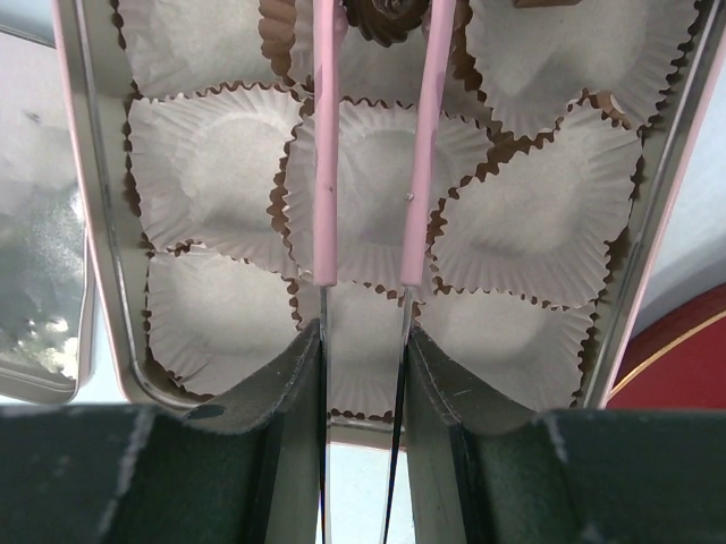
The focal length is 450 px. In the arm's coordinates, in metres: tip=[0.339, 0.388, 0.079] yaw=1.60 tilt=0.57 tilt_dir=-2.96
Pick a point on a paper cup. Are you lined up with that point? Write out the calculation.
Paper cup: pixel (528, 231)
Spot straight below the gripper: (370, 301)
Gap right in the picture ≈ 0.062 m
Gap up in the picture ≈ 0.022 m
Picture right, in the arm's axes = (cos(yaw), sin(yaw)) = (cos(1.60), sin(1.60)) = (-0.029, 1.000)
Picture up, in the arm's axes = (-sin(yaw), cos(yaw)) = (-1.000, -0.029)
Move = gap right · picture right + gap up · picture up = 0.062 · (-0.029, 1.000) + 0.022 · (-1.000, -0.029) = (-0.024, 0.061) m
Goal = tip + move = (0.339, 0.388) + (-0.024, 0.061) = (0.315, 0.449) m
Length of the move = √((-0.024)² + 0.061²) = 0.066 m
Lined up (within 0.02 m)? 0.066 ≥ 0.02, so no
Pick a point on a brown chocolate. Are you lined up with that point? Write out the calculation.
Brown chocolate: pixel (383, 22)
Spot straight below the gripper: (370, 301)
Gap right in the picture ≈ 0.005 m
Gap up in the picture ≈ 0.094 m
Picture right, in the arm's axes = (cos(yaw), sin(yaw)) = (cos(1.60), sin(1.60)) = (-0.029, 1.000)
Picture up, in the arm's axes = (-sin(yaw), cos(yaw)) = (-1.000, -0.029)
Move = gap right · picture right + gap up · picture up = 0.005 · (-0.029, 1.000) + 0.094 · (-1.000, -0.029) = (-0.094, 0.002) m
Goal = tip + move = (0.339, 0.388) + (-0.094, 0.002) = (0.245, 0.390) m
Length of the move = √((-0.094)² + 0.002²) = 0.094 m
Lined up (within 0.02 m)? 0.094 ≥ 0.02, so no
